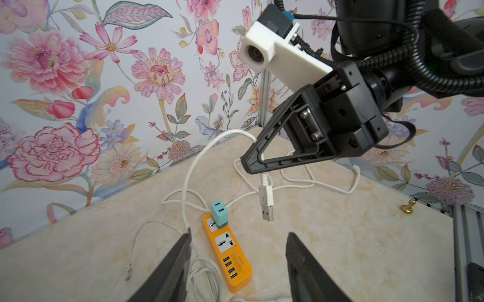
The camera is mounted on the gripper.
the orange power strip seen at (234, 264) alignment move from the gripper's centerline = Left by 0.4 inches; down by 10.0 inches
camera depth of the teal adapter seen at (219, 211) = 14.9 inches
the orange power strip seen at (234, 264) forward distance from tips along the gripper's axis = 5.3 inches
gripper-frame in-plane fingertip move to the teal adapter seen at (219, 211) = Left by 1.8 inches; down by 8.0 inches
